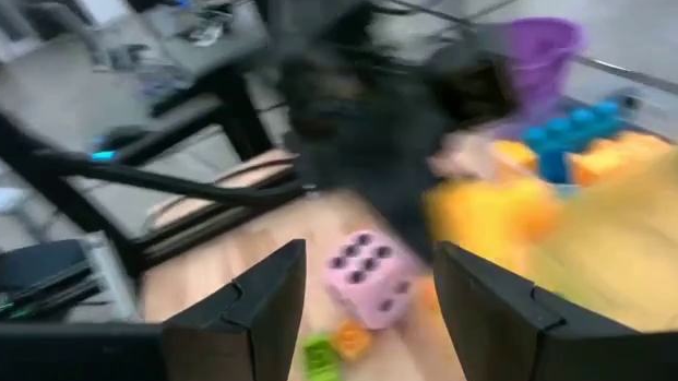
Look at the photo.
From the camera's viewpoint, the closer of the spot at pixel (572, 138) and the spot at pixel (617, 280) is the spot at pixel (617, 280).
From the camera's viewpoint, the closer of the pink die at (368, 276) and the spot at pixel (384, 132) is the spot at pixel (384, 132).
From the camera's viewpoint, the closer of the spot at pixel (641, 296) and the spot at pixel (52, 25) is the spot at pixel (641, 296).
